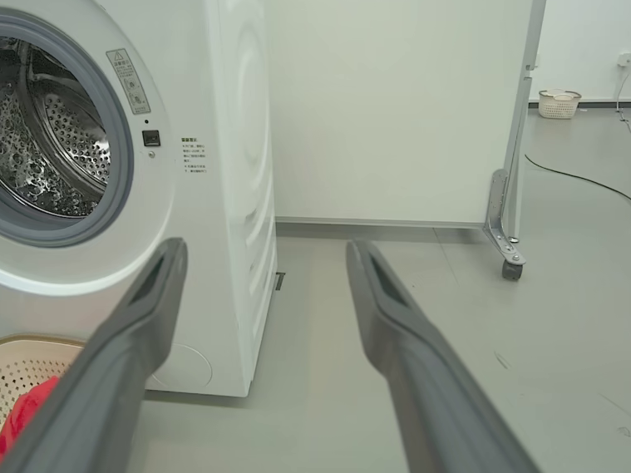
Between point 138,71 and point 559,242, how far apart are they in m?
1.212

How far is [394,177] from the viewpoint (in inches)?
43.89

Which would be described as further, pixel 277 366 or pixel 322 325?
pixel 322 325

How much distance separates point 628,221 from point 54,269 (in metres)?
1.559

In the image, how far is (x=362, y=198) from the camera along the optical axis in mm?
1150

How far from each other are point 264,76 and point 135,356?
2.389 feet

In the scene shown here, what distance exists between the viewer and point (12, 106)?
643mm

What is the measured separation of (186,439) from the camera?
0.619m

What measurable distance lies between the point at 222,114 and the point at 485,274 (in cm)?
85.3

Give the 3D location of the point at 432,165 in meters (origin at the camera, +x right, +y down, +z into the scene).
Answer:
(0.296, -0.184, 1.094)

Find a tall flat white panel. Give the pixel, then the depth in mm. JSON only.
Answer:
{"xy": [384, 63], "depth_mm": 966}

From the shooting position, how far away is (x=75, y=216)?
2.023 feet

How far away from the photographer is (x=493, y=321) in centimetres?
93.9

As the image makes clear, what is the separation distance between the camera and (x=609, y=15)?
2.612 meters

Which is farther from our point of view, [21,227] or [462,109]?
[462,109]

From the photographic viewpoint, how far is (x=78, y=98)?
2.410 ft

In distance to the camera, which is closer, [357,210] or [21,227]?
[21,227]

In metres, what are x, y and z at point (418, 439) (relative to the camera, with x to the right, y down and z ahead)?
(0.016, 0.032, 0.069)

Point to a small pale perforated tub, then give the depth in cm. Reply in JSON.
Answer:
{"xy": [560, 104], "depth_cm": 265.2}
